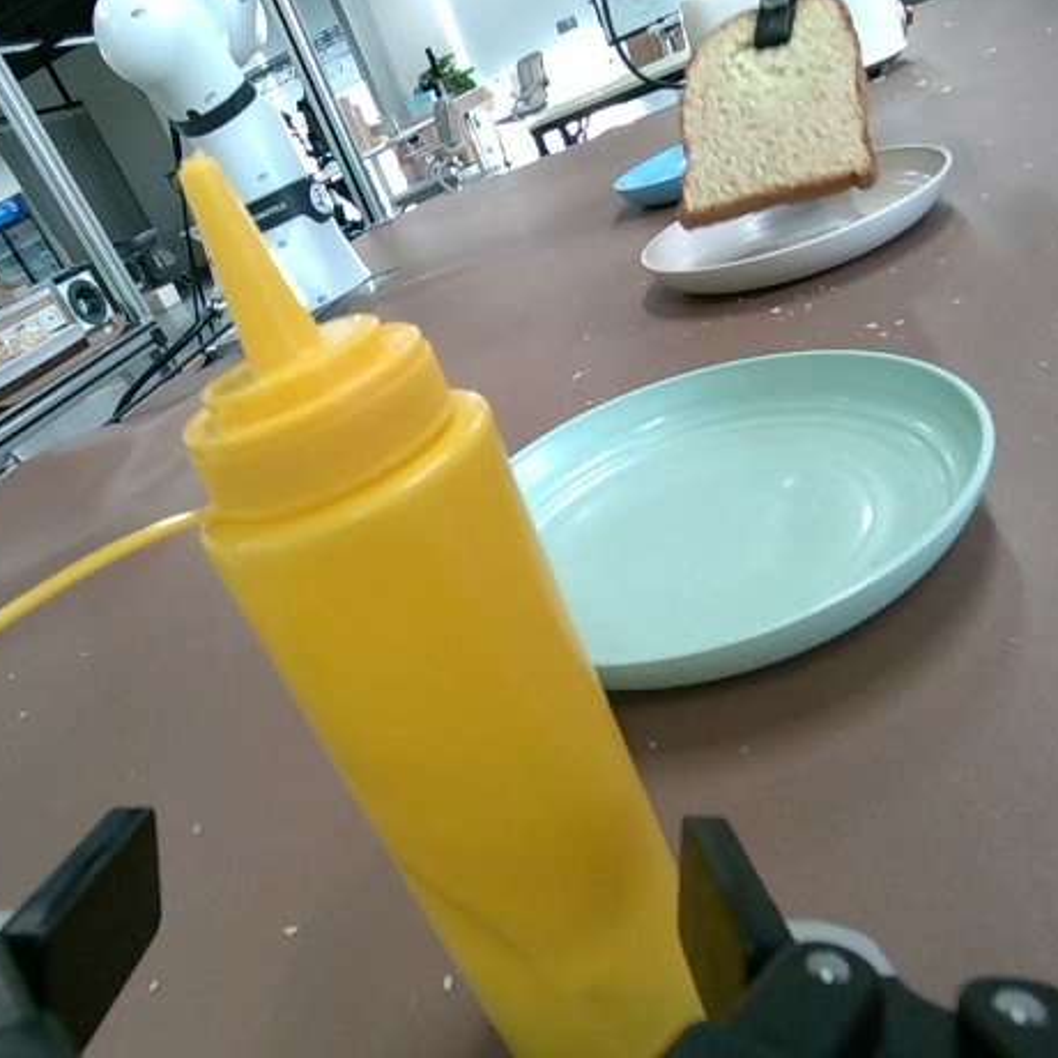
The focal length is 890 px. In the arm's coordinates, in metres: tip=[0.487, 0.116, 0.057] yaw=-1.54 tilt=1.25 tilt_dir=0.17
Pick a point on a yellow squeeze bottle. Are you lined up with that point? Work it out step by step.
Yellow squeeze bottle: pixel (371, 539)
Going straight down, the gripper lands at: (553, 1030)
Offset right in the image ~ 0.027 m (measured parallel to the ground, though from here the point appears left of the landing spot)
Offset up in the image ~ -0.027 m (measured parallel to the ground, though from here the point appears above the landing spot)
Image right, in the arm's axes = (cos(yaw), sin(yaw)) = (cos(-1.54), sin(-1.54)) = (0.031, -1.000)
Image up, in the arm's axes = (-sin(yaw), cos(yaw)) = (1.000, 0.031)
Move = offset right * image right + offset up * image up = 0.027 * (0.031, -1.000) + (-0.027) * (1.000, 0.031) = (-0.026, -0.028) m
Goal = tip + move = (0.487, 0.116) + (-0.026, -0.028) = (0.461, 0.088) m
Length of the move = sqrt((-0.026)**2 + (-0.028)**2) = 0.038 m
Lined up (within 0.02 m)? 0.038 >= 0.02, so no
